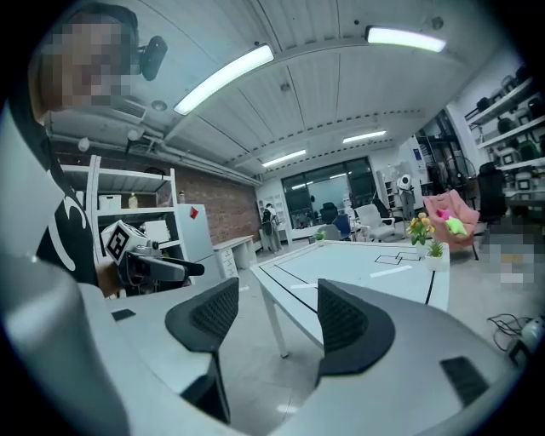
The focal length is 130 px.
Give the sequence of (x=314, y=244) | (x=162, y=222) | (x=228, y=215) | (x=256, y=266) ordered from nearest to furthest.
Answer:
(x=256, y=266) < (x=314, y=244) < (x=162, y=222) < (x=228, y=215)

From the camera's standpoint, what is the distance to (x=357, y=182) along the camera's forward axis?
413.5 centimetres

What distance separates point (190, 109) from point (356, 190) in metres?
5.056

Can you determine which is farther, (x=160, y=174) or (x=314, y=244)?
(x=160, y=174)

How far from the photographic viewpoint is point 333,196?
4392mm

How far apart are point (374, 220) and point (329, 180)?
268.1cm

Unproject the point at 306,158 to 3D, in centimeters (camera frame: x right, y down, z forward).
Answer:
(119.6, -217.0, 445.6)

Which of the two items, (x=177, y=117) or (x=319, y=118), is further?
(x=319, y=118)

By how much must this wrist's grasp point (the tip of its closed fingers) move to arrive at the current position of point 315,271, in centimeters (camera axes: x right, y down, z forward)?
(18.7, 18.1, 41.0)

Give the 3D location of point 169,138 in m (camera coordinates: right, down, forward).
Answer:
(-1.756, -1.321, 1.590)

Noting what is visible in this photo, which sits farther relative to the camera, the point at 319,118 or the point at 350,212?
the point at 350,212

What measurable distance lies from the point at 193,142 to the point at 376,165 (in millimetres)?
5604

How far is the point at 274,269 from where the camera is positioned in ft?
2.093

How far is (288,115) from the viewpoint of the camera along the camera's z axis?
2139 mm

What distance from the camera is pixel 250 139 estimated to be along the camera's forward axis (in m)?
2.692

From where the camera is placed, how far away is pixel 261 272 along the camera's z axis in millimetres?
629

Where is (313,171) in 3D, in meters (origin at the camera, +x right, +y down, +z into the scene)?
(1.469, -1.682, 4.474)

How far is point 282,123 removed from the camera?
7.691ft

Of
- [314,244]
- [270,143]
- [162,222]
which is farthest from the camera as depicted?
[270,143]

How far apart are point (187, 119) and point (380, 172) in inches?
207.47

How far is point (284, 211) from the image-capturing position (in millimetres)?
4760

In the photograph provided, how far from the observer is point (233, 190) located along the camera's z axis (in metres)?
3.991

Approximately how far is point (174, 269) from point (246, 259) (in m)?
3.081

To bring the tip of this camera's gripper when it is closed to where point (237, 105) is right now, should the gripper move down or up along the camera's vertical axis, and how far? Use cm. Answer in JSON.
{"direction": "up", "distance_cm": 187.0}

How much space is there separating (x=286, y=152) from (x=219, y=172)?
209.7 cm

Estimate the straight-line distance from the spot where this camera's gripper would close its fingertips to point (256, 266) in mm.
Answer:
689

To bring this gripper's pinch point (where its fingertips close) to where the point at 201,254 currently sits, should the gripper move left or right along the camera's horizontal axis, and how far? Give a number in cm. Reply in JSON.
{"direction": "left", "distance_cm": 112.2}
